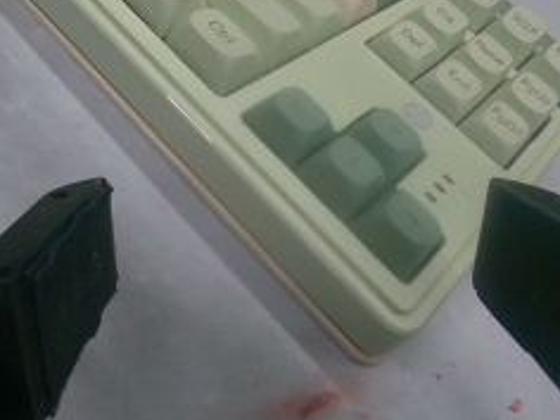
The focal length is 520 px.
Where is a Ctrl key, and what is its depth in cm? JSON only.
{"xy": [210, 41], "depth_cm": 13.3}
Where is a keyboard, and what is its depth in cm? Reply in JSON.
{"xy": [342, 79], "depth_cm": 15.0}
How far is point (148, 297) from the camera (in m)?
0.12
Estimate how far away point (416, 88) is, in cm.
15.9
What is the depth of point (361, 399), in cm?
12.5
